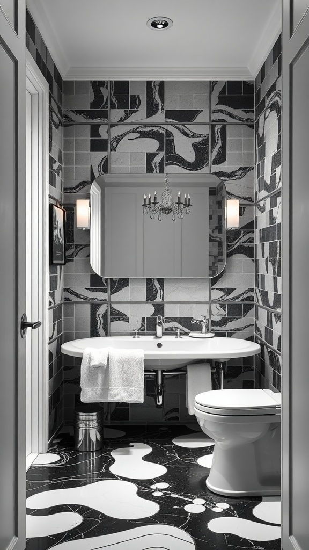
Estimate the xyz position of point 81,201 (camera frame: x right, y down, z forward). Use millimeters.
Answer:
(-584, -588, 3869)

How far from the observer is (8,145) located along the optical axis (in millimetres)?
1647

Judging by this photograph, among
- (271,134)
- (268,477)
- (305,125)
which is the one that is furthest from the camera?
(271,134)

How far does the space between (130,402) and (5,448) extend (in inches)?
68.5

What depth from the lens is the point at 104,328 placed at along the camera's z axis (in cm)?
398

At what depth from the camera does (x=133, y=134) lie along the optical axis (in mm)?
3965

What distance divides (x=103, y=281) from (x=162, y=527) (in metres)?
2.09

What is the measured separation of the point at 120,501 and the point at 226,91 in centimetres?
313

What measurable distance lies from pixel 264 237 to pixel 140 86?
1598 millimetres

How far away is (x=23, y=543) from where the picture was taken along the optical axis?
178cm

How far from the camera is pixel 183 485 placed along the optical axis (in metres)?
2.78

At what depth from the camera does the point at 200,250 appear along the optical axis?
13.0 ft

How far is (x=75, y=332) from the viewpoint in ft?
13.1

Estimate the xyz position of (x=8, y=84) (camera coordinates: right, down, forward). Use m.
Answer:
(-0.49, -0.65, 1.64)

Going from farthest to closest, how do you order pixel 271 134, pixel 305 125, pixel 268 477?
pixel 271 134 > pixel 268 477 > pixel 305 125

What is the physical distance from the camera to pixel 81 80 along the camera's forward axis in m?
3.95

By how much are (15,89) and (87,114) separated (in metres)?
2.34

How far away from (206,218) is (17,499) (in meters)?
2.72

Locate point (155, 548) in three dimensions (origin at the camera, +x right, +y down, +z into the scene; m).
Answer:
(0.01, 1.18, 2.11)

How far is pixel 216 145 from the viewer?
13.1 ft

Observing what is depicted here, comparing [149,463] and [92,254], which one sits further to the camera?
[92,254]

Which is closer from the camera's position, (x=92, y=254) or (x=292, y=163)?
(x=292, y=163)
